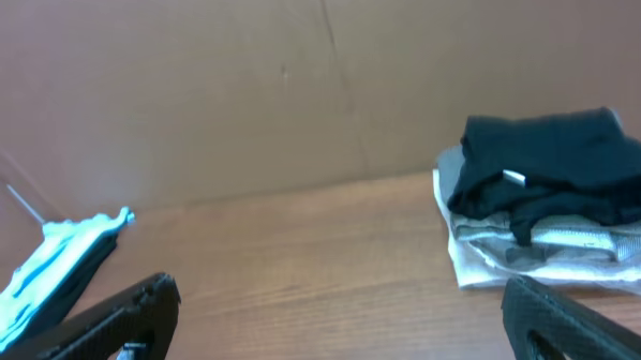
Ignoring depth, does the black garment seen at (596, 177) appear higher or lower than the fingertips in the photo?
In the photo, the black garment seen at (596, 177) appears higher than the fingertips.
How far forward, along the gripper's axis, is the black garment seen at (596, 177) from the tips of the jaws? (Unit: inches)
Around 10.4 inches forward.
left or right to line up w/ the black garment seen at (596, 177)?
Right!
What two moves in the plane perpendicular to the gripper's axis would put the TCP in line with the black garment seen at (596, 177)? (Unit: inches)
Move 10.8 inches right and 3.7 inches down.
